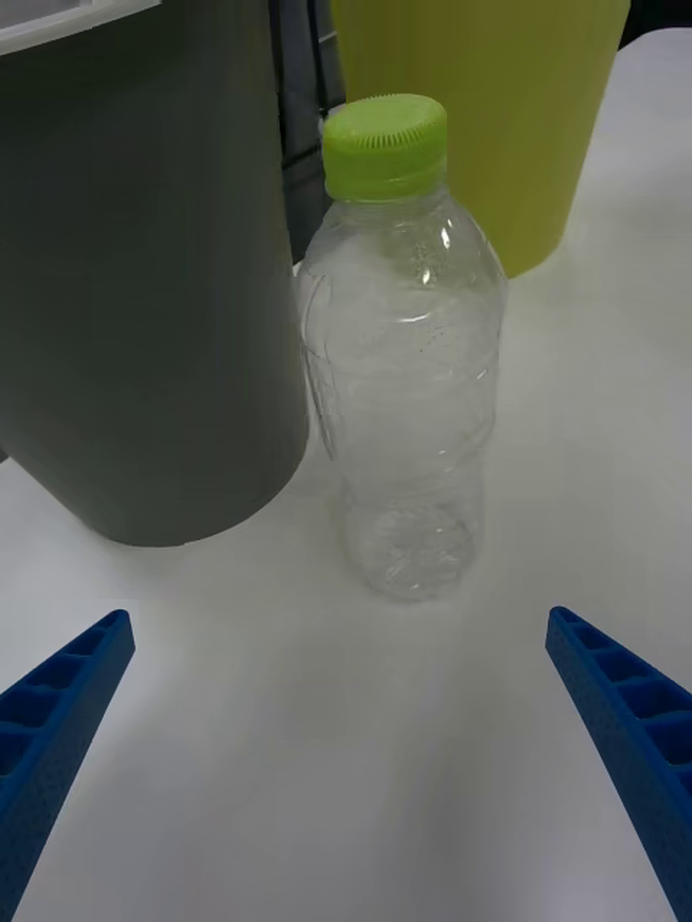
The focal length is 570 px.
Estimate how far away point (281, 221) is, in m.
0.244
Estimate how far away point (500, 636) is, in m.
0.259
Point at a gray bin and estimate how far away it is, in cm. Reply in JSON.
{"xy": [144, 275], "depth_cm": 18.8}
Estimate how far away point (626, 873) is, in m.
0.200
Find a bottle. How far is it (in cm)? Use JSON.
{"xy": [404, 360], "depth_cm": 15.8}
